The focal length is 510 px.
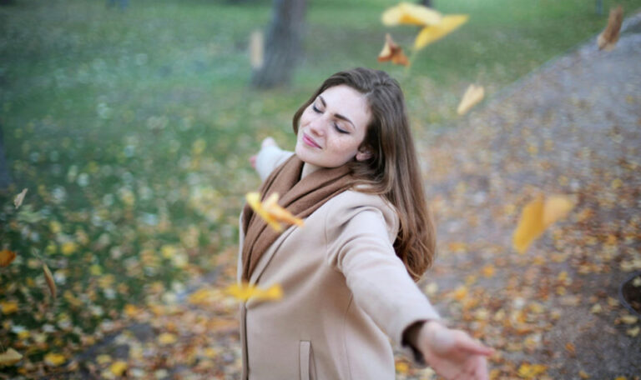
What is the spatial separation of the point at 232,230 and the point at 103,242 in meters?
1.29

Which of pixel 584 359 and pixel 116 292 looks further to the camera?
pixel 116 292

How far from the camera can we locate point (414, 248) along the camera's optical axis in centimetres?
197

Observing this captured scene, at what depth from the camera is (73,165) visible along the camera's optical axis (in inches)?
219

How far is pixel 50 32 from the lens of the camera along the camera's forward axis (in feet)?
21.1

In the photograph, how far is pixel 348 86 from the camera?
1.86 m

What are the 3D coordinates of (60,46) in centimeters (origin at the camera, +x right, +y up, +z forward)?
(-353, 196, 686)

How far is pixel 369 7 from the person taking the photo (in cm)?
1742

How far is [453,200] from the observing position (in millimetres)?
6152

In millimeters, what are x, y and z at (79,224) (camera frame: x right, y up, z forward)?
(-2263, -326, 4750)

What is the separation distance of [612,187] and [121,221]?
5.11m

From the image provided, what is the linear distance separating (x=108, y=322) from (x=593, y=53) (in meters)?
9.31

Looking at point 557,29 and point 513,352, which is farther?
point 557,29

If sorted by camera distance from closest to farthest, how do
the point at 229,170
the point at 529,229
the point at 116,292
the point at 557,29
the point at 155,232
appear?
the point at 529,229
the point at 116,292
the point at 155,232
the point at 229,170
the point at 557,29

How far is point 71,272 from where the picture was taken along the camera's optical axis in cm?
416

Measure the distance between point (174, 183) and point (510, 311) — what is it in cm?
385

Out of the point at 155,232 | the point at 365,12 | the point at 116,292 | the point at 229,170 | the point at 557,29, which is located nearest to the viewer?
the point at 116,292

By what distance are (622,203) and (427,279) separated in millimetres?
2138

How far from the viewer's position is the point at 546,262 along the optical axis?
4668 mm

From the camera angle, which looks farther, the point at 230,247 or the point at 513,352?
the point at 230,247

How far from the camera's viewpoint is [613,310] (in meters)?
3.77

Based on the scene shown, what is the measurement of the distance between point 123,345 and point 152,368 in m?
0.32

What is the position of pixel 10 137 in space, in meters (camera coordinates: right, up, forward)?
(-3.28, 0.55, 5.35)
